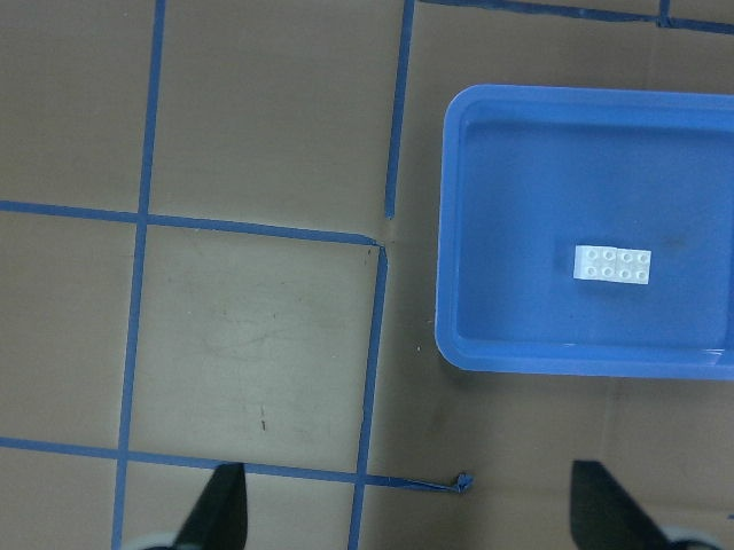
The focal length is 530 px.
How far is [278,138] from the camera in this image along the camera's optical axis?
1.716ft

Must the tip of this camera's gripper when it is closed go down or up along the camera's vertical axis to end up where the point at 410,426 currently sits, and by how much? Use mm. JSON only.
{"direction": "down", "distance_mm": 93}

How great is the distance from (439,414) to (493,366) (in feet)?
0.256

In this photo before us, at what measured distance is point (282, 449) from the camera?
537mm

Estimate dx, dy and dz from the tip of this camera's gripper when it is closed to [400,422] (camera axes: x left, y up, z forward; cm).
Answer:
(-1.9, -8.9, 37.5)

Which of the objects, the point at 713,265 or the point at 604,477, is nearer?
the point at 604,477

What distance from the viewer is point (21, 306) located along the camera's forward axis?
1.745 ft

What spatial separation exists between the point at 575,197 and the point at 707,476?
31.2 centimetres

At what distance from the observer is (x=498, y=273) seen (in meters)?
0.526

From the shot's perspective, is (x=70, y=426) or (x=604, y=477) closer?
(x=604, y=477)

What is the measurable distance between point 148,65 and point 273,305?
265mm

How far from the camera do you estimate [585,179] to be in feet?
1.710

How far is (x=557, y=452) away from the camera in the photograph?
0.535 metres

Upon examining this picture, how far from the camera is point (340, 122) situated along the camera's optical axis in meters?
0.522

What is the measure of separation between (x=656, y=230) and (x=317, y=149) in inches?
13.54

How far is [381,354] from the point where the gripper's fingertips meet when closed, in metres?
0.372

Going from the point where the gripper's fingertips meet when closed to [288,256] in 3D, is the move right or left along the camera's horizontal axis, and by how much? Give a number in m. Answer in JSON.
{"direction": "left", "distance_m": 0.093}

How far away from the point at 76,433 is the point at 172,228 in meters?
0.231

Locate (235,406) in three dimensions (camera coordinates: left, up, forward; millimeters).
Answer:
(135, -130, 535)

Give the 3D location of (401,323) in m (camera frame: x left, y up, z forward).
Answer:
(-0.032, -0.046, 0.530)

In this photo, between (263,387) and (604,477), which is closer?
(604,477)

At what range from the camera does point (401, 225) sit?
0.526 metres

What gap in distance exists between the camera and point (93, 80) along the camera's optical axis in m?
0.521

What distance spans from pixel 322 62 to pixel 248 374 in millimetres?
317

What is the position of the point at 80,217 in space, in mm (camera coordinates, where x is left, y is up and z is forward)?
(287, 60, 527)
